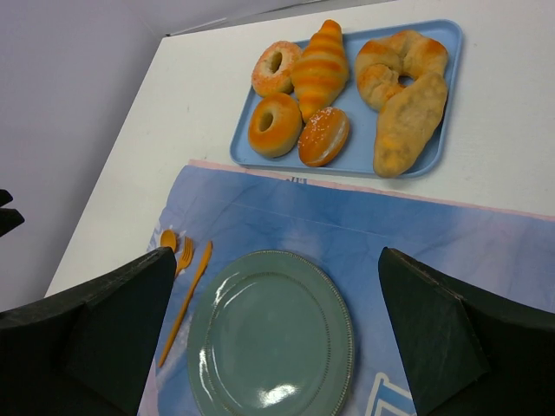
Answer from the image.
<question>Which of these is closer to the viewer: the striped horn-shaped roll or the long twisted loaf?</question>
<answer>the long twisted loaf</answer>
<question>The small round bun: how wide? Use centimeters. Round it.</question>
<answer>5 cm</answer>
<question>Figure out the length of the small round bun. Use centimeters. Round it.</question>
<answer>8 cm</answer>
